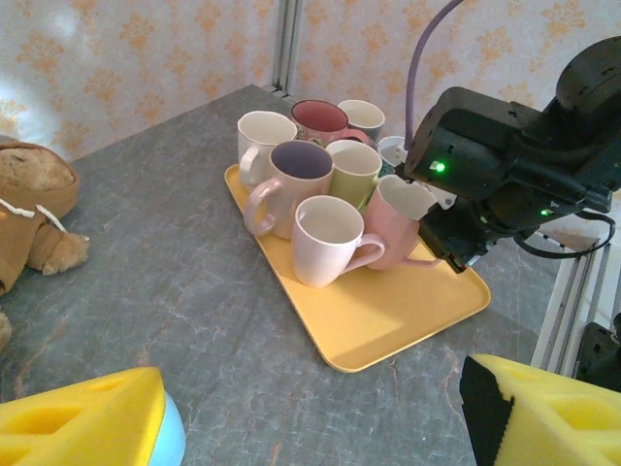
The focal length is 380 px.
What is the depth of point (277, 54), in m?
0.862
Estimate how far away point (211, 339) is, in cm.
43.5
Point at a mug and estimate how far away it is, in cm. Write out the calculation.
Position in the image: (328, 227)
Endpoints: (308, 198), (345, 271)
Apparent span = √((345 - 308)² + (271 - 198)²) = 82 px
Actual span ≈ 10.4 cm
Depth = focal length · actual span / apparent span = 380 · 10.4 / 82 = 48.2 cm
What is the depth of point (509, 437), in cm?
7.1
